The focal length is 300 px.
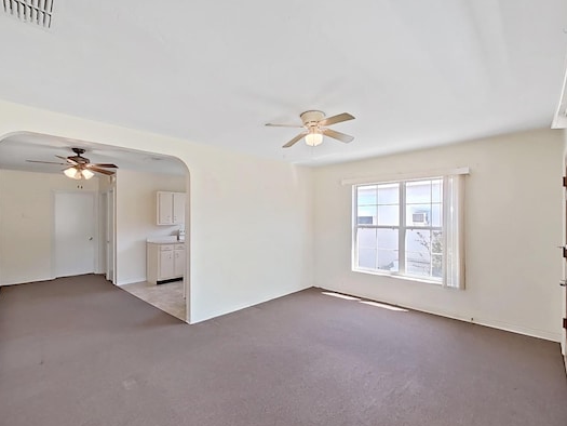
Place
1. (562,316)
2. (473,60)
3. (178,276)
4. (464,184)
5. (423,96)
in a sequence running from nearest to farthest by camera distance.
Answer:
(473,60) → (423,96) → (562,316) → (464,184) → (178,276)

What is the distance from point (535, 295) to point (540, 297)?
50 millimetres

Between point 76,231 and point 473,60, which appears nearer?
point 473,60

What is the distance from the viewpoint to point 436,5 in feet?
4.61

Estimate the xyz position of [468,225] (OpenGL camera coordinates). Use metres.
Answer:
(2.40, -0.16, -3.80)

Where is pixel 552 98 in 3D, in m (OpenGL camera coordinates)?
(2.23, 0.94, -2.42)

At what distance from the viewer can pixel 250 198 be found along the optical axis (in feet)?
15.3

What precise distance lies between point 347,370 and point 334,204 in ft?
10.3

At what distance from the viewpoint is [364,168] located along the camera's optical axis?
16.2 feet

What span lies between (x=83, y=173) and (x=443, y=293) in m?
5.61

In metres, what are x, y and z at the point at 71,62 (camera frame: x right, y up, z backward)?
(-1.35, 0.96, -1.95)

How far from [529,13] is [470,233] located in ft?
9.56

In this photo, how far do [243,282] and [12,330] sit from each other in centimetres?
284

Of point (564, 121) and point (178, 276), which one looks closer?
point (564, 121)

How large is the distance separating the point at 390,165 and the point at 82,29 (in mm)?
4024

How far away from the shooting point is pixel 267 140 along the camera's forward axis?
3790mm

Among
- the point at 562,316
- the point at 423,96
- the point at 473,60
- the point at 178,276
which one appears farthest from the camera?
the point at 178,276

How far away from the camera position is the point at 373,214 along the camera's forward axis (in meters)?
4.93

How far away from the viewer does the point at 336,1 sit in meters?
1.40

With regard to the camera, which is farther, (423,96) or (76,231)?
(76,231)

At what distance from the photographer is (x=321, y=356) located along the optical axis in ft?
9.75

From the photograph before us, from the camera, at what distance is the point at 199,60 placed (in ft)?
6.27

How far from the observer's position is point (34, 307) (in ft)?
15.1
